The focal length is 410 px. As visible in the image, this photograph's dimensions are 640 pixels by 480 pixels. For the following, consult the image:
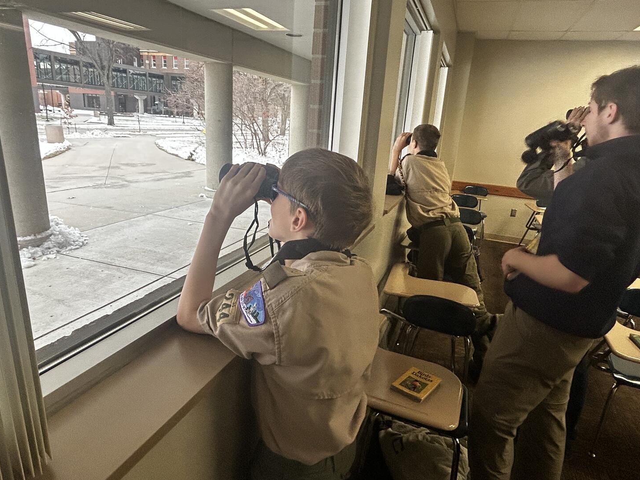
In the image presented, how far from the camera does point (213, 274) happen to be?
0.92m

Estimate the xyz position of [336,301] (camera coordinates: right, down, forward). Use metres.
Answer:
(0.03, 0.13, 0.83)

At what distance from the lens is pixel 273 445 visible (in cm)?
94

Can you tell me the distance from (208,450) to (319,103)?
53.6 inches

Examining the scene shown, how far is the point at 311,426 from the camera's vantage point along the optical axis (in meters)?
0.89

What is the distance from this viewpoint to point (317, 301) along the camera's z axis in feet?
2.61

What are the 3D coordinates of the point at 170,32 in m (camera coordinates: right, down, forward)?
(-0.32, -0.44, 0.87)

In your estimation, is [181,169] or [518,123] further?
[518,123]

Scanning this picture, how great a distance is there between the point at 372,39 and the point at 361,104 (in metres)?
0.25

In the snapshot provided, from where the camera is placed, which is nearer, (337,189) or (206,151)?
(337,189)

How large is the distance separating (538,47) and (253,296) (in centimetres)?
582

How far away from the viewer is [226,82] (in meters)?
1.14

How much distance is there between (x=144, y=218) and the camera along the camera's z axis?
3.10ft

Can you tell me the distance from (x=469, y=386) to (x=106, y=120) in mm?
2255

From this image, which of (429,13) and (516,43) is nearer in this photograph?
(429,13)

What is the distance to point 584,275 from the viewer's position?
1120mm

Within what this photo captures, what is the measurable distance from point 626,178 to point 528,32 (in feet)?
15.1

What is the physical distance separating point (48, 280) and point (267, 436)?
57 cm

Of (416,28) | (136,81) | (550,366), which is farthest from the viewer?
(416,28)

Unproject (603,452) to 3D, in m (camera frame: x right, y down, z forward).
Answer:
(1.36, 1.02, 1.91)

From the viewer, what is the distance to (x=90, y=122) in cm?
73

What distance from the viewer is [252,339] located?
790 mm

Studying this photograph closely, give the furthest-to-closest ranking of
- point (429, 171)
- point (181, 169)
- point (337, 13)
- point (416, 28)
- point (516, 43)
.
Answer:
point (516, 43)
point (416, 28)
point (429, 171)
point (337, 13)
point (181, 169)
